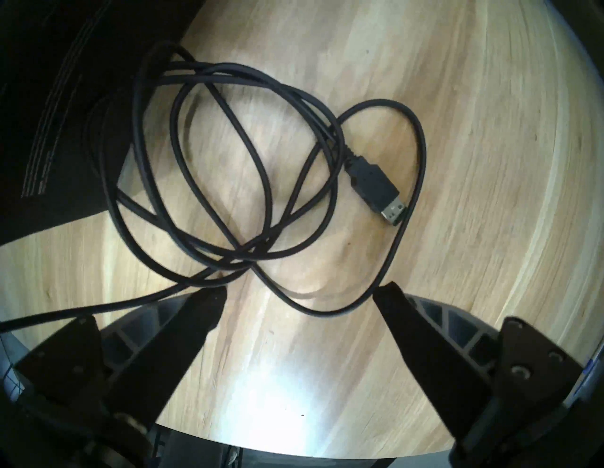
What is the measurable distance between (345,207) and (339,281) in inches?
1.64

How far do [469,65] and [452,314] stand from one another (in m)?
0.135

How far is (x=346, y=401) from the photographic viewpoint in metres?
0.148

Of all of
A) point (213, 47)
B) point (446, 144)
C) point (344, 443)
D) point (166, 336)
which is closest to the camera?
point (166, 336)

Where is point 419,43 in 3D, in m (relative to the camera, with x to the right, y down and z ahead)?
(0.064, -0.097, 0.103)

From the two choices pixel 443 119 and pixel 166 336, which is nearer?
pixel 166 336

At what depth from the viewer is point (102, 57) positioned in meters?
0.055

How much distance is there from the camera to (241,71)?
0.284ft

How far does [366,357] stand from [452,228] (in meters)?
0.097

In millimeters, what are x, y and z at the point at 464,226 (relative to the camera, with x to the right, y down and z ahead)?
(99, -1, 128)

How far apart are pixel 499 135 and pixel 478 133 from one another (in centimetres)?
1.8

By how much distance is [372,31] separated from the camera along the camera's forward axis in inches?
3.95

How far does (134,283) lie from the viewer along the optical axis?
115 mm

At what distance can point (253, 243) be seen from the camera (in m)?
0.104

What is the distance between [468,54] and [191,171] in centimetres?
16.6

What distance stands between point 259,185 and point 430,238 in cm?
10.0

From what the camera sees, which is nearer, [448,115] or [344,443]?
[448,115]

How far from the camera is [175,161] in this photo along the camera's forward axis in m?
0.105

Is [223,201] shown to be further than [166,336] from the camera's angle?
Yes

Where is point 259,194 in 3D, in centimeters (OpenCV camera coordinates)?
(-1.9, -1.6, 11.2)

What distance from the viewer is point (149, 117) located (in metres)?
0.099

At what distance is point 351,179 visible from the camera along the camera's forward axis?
0.113m

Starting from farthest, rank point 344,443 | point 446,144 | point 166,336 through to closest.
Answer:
point 344,443
point 446,144
point 166,336
